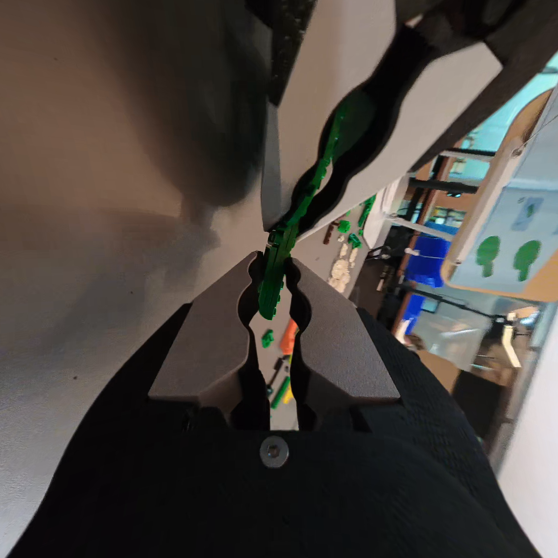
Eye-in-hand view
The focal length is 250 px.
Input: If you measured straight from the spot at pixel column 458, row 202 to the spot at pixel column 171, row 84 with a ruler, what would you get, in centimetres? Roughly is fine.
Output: 312
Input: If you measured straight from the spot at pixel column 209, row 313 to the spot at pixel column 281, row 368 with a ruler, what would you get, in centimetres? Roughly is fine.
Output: 27
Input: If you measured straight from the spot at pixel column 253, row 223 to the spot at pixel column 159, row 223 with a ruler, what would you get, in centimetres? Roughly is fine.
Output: 7
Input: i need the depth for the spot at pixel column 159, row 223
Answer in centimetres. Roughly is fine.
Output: 11
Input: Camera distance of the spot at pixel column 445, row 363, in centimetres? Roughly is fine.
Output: 149
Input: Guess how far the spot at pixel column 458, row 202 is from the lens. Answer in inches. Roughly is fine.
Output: 99
